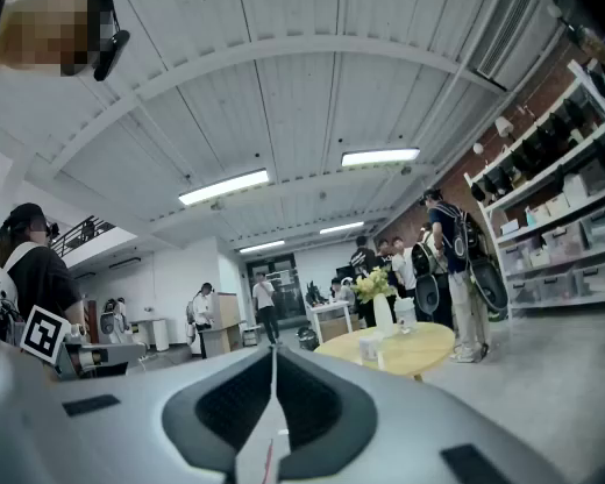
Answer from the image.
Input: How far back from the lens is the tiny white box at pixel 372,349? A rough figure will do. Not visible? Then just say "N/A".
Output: 0.6 m.
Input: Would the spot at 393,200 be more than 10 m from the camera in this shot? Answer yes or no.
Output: No.
